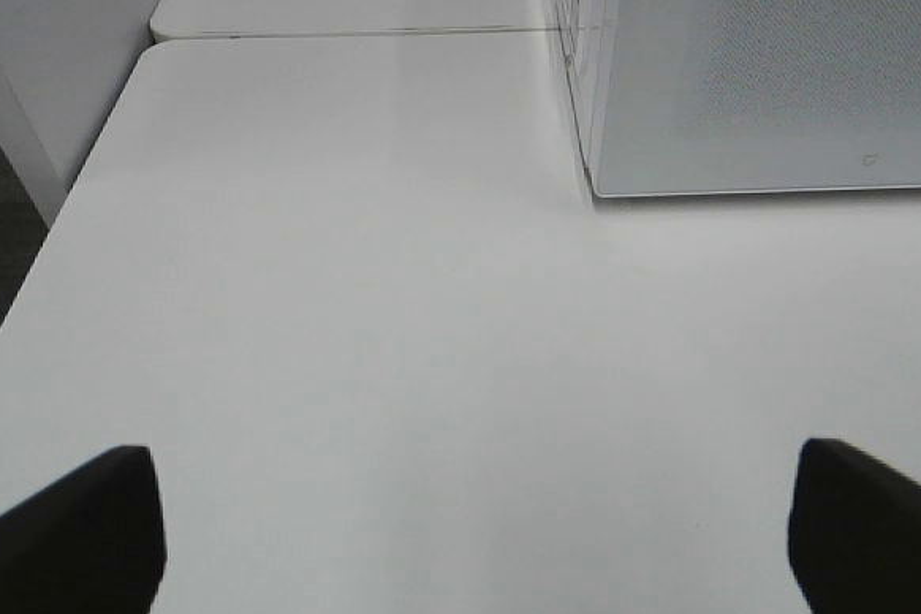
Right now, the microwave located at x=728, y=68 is 32.4 centimetres from the gripper tips.
